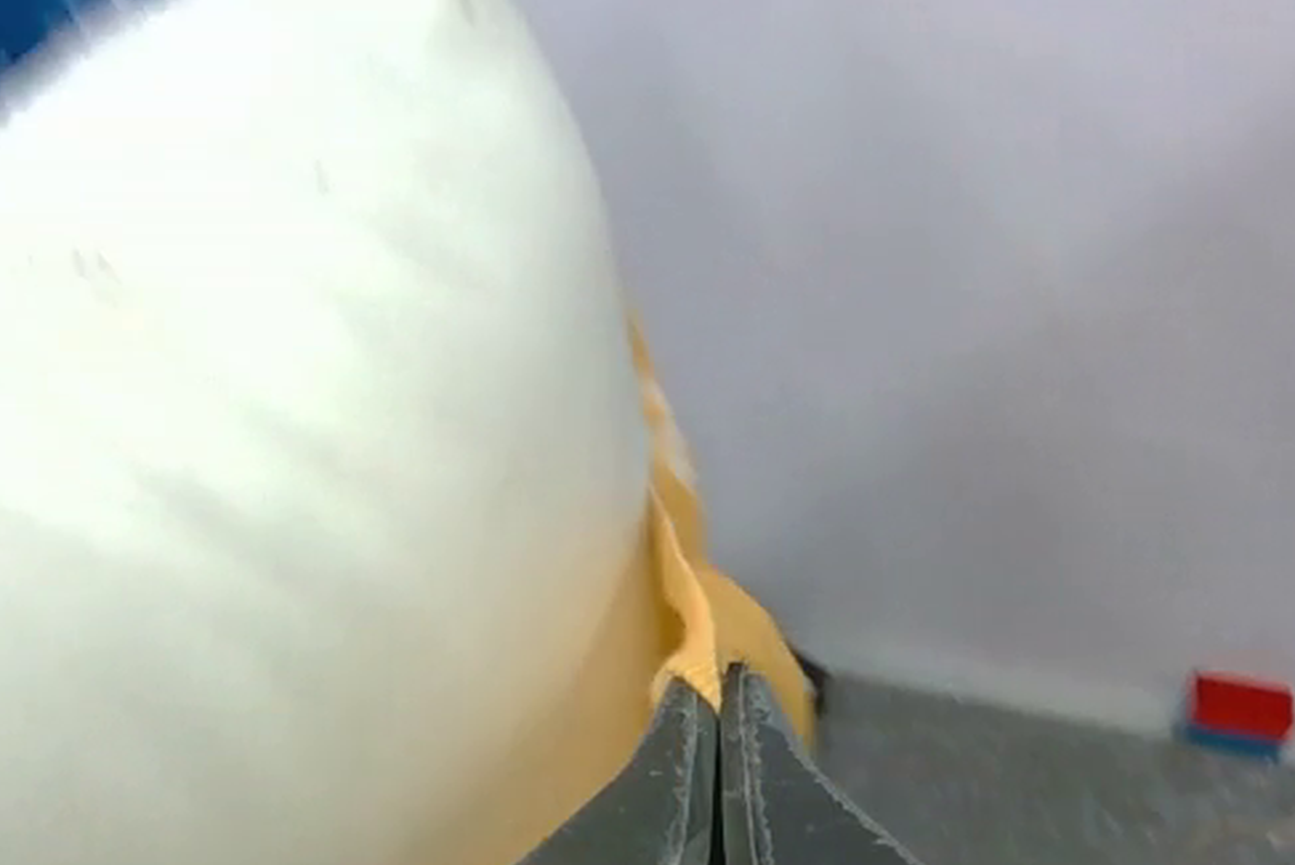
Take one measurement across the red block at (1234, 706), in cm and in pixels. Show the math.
True size ≈ 6.4 cm
Edges: (1193, 700), (1293, 717)
Size in pixels = √((1293 − 1193)² + (717 − 700)²) = 101 px
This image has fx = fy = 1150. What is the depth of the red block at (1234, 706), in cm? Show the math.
Depth = focal length × true size ÷ size in pixels = 1150 × 6.4 ÷ 101 = 72.9 cm
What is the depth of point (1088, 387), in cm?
64.7
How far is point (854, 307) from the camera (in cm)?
65.2
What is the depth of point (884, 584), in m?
0.80
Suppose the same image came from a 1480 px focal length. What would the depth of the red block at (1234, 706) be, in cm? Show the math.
Depth = focal length × true size ÷ size in pixels = 1480 × 6.4 ÷ 101 = 93.8 cm
